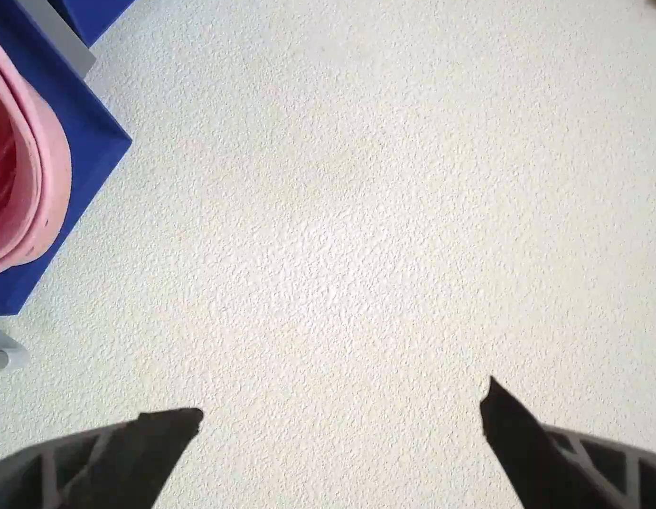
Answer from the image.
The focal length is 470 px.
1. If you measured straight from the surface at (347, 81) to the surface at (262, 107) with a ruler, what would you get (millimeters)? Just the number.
81
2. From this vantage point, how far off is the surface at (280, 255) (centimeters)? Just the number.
38.8
